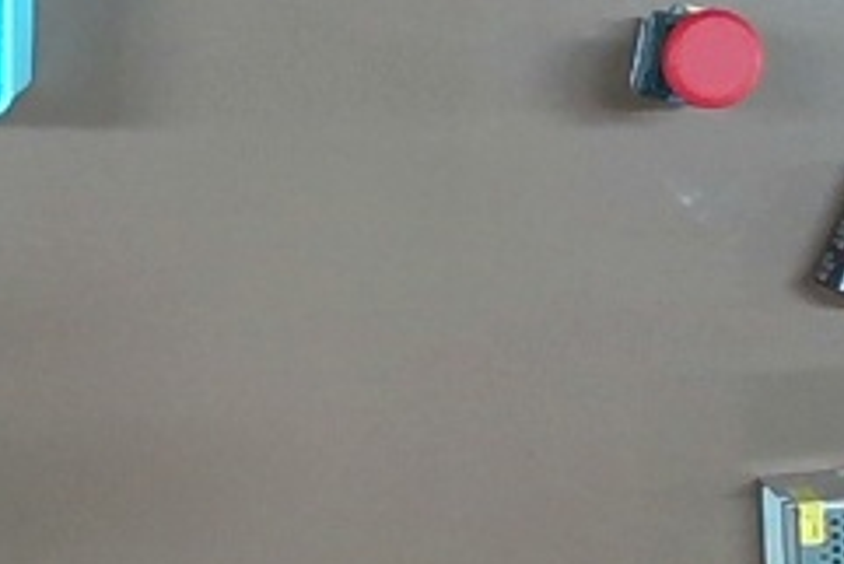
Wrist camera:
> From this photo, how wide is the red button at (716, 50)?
I'd estimate 3.8 centimetres.
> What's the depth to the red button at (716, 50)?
Depth: 52.4 centimetres.
